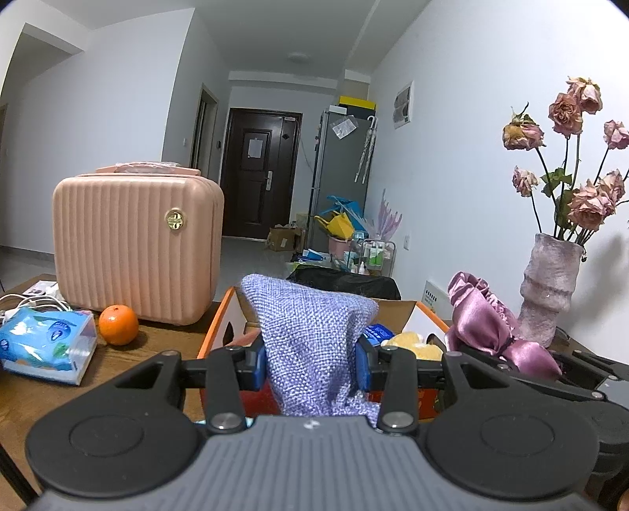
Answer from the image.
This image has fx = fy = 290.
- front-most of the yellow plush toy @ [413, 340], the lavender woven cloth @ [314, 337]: lavender woven cloth
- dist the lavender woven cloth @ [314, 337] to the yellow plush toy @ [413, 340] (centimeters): 31.0
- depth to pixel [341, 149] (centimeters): 278.4
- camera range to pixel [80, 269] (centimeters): 37.1
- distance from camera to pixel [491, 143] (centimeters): 97.8
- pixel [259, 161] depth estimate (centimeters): 438.1
